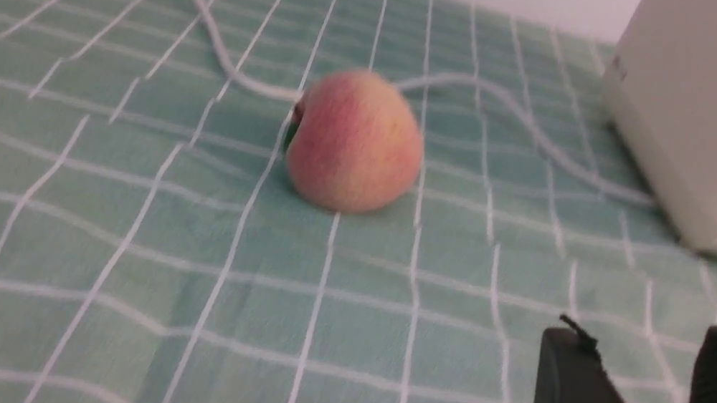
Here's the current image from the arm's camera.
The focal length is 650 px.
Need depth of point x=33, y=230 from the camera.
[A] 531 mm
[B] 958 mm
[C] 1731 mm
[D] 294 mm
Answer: D
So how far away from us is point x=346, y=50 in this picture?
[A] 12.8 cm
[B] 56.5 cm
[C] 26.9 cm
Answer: B
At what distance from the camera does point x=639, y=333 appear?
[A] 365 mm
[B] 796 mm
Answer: A
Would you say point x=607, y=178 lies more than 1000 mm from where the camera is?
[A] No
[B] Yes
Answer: A
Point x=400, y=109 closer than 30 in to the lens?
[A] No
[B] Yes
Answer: B
